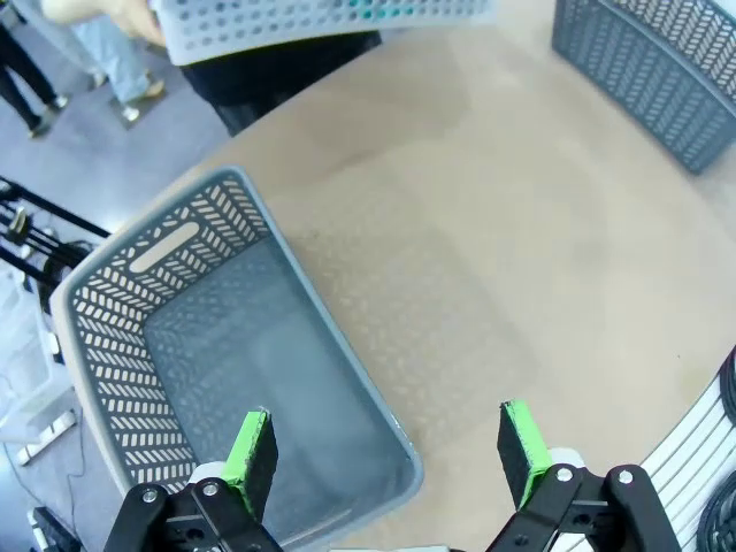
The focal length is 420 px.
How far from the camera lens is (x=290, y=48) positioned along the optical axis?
0.569m

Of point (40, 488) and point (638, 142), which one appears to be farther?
point (40, 488)

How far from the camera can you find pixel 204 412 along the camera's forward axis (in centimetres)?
40.4

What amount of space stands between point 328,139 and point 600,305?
360mm

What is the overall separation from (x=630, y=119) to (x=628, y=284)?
0.747 feet

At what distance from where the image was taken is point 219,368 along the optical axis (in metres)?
0.413

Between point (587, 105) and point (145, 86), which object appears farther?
point (145, 86)

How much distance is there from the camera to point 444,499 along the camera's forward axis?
0.350 metres

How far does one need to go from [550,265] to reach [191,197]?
0.353 metres

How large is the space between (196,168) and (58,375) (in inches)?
54.93

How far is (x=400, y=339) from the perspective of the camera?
0.402 meters

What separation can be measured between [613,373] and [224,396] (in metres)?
0.396

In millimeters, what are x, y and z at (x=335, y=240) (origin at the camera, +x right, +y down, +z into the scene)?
(-35, -41, 442)

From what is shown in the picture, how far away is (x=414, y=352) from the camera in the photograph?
1.301 feet

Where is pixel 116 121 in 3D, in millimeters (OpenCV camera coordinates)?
(-1310, -822, 1792)

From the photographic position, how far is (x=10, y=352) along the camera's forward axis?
1439 millimetres

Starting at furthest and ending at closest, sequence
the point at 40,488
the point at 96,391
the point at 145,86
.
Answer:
the point at 145,86 > the point at 40,488 > the point at 96,391

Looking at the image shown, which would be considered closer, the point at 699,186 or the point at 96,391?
the point at 96,391

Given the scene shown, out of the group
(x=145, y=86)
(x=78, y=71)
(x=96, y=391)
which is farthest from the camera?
(x=78, y=71)

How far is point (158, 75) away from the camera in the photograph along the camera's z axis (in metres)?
1.836

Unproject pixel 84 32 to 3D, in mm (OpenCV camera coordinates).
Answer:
(-1183, -1027, 1227)

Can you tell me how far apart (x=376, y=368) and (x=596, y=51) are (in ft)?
1.522

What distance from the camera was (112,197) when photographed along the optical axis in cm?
164.1
